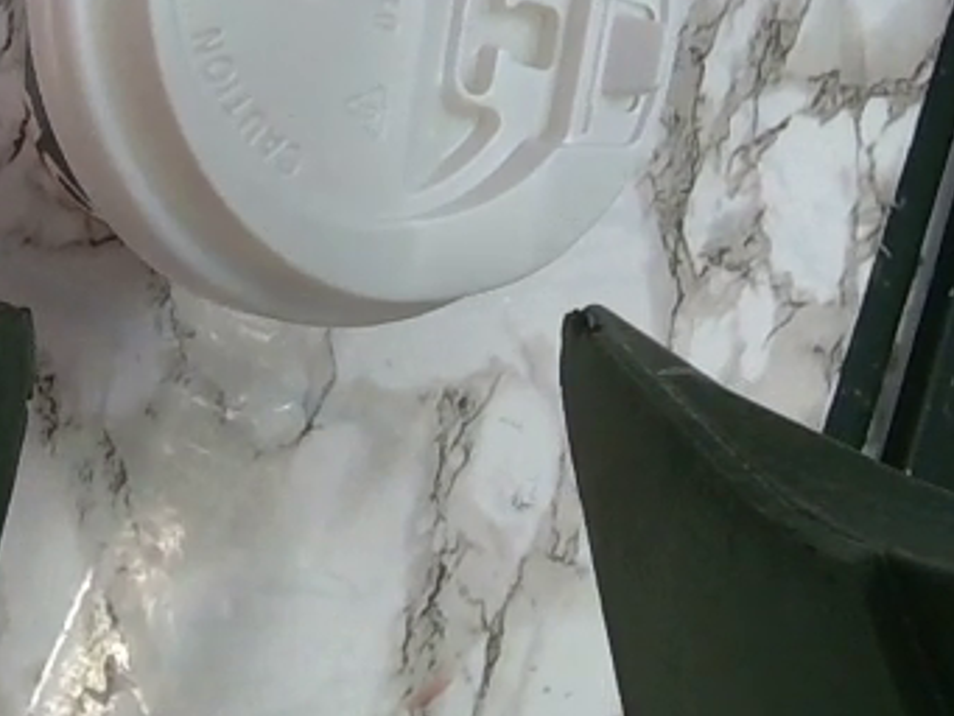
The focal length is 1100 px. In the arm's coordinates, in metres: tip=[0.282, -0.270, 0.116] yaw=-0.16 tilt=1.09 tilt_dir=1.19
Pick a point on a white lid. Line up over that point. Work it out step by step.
White lid: pixel (348, 88)
Where the gripper would land: (293, 335)
Gap right in the image ≈ -0.003 m
Gap up in the image ≈ 0.029 m
Image right, in the arm's axes = (cos(yaw), sin(yaw)) = (cos(-0.16), sin(-0.16)) = (0.987, -0.159)
Image up, in the arm's axes = (-sin(yaw), cos(yaw)) = (0.159, 0.987)
Move = gap right × image right + gap up × image up = -0.003 × (0.987, -0.159) + 0.029 × (0.159, 0.987) = (0.002, 0.029) m
New position = tip + move = (0.282, -0.270) + (0.002, 0.029) = (0.284, -0.241) m
Length of the move = √(0.002² + 0.029²) = 0.029 m
Lined up before moving (within 0.02 m)? 0.029 ≥ 0.02, so no
